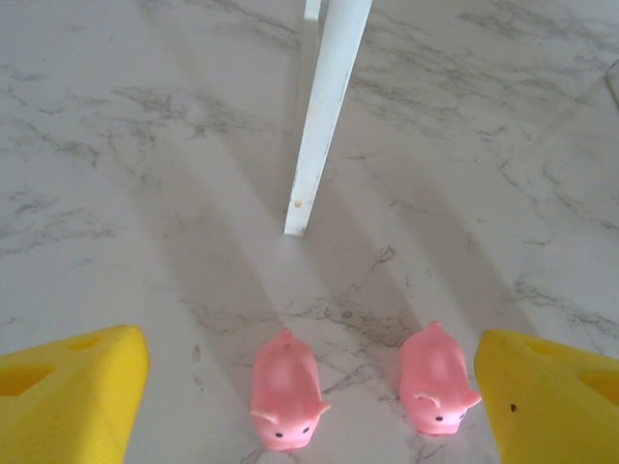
To crop the white shelf leg near (x=346, y=14) out of the photo while keeping the pink pig near (x=437, y=396), which edge should you trim from: bottom or top?
a) bottom
b) top
b) top
With a gradient filter shading the lower part of the frame, which of the pink pig near (x=437, y=396) or the white shelf leg near (x=346, y=14) receives heavier shading?
a) the white shelf leg
b) the pink pig
b) the pink pig
